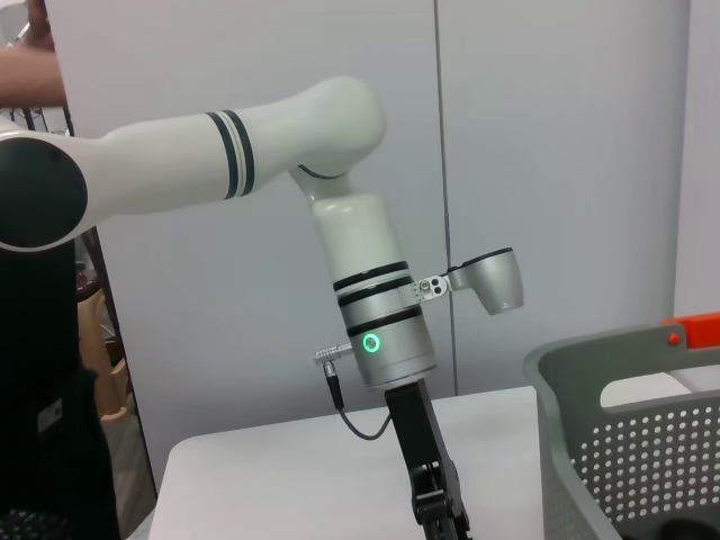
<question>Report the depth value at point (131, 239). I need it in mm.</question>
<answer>Roughly 759 mm from the viewpoint.</answer>
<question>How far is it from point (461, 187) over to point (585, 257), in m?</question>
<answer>That's roughly 0.172 m.</answer>
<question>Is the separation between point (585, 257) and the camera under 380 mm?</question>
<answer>no</answer>
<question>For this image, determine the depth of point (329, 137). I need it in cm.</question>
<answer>I'd say 46.6 cm.</answer>
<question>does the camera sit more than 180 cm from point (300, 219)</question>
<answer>no</answer>
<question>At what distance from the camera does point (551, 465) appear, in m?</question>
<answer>Roughly 0.409 m.</answer>
